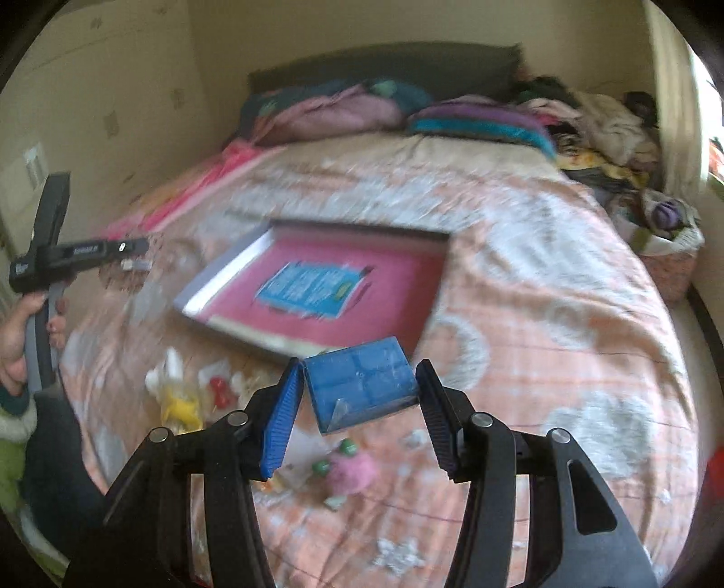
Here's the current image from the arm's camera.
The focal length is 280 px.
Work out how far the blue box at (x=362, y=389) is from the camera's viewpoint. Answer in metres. 0.102
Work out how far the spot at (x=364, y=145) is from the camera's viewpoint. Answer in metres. 0.967
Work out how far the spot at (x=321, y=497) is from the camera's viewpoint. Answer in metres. 0.168
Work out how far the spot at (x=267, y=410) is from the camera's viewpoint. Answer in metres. 0.078
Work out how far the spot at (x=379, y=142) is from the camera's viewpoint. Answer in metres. 0.987
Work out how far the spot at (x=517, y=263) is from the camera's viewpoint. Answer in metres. 0.330
